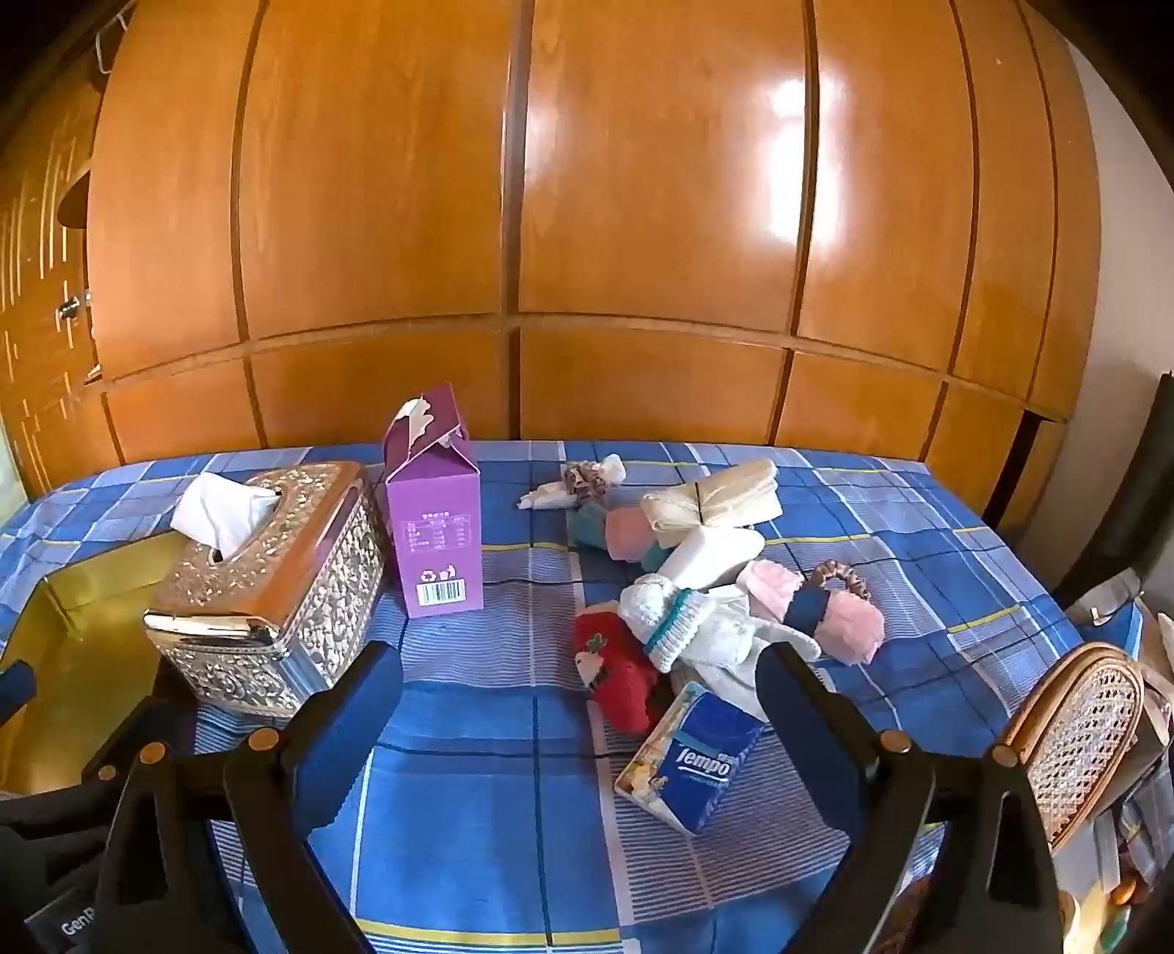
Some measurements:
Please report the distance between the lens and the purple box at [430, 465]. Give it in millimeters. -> It's roughly 263 millimeters from the lens.
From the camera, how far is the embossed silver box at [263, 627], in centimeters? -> It's roughly 17.0 centimeters from the lens.
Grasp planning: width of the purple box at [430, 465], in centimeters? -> Roughly 5.8 centimeters.
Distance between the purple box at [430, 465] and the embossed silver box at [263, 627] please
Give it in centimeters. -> The distance is about 13.8 centimeters.
